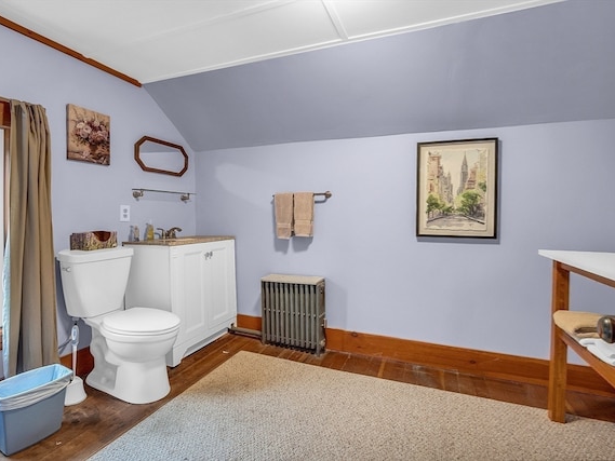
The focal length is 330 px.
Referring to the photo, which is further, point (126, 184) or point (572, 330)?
point (126, 184)

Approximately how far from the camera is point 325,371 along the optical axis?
221 centimetres

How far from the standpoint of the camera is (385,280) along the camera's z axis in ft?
8.03

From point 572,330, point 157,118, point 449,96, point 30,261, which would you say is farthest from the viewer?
point 157,118

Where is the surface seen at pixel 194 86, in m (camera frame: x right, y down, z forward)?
(-0.84, -1.06, 2.43)

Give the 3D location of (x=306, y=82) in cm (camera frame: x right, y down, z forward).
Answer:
(-1, -99, 220)

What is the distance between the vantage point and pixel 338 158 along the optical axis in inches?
100

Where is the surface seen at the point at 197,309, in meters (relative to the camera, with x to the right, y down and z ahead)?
(-0.82, 0.59, 2.44)

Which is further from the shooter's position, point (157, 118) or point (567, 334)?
point (157, 118)

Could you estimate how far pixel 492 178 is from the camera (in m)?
2.14

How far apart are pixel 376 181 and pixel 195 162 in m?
1.70

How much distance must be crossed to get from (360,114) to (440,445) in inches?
78.0

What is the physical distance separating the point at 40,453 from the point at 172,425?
541mm

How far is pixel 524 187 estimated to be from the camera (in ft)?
6.90

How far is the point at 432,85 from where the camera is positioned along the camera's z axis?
6.68ft

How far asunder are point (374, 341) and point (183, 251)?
1545mm

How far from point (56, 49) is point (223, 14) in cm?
111

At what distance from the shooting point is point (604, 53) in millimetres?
1686

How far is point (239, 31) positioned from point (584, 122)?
6.79 ft

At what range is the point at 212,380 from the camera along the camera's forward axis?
207 cm

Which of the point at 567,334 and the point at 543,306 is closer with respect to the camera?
the point at 567,334

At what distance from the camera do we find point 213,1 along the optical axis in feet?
5.08

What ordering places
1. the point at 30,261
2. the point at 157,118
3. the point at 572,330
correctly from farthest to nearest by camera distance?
the point at 157,118, the point at 30,261, the point at 572,330
